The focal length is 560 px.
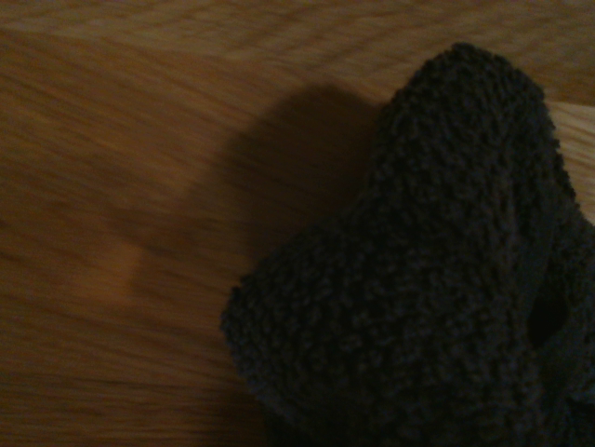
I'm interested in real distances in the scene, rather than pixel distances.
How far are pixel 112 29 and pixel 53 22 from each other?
0.016 m

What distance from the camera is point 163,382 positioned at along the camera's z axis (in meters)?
0.163

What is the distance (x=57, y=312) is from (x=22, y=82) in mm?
65

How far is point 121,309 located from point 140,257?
0.016 metres

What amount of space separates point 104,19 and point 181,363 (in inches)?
4.00

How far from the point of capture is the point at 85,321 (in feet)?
0.524

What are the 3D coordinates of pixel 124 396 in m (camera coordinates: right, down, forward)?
(-0.050, 0.051, 0.162)

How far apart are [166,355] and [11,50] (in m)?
0.097

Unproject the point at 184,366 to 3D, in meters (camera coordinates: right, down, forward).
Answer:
(-0.033, 0.043, 0.163)

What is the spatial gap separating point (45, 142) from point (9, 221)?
0.94 inches

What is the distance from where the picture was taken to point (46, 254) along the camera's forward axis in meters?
0.159

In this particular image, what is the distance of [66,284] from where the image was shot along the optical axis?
159mm

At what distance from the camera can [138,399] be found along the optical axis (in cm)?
16.2

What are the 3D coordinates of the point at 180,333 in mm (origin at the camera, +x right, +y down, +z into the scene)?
(-34, 33, 163)

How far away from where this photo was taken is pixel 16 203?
15.9 cm

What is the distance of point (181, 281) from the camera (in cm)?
16.2

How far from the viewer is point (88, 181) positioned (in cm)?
16.0

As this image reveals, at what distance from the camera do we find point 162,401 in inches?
6.41
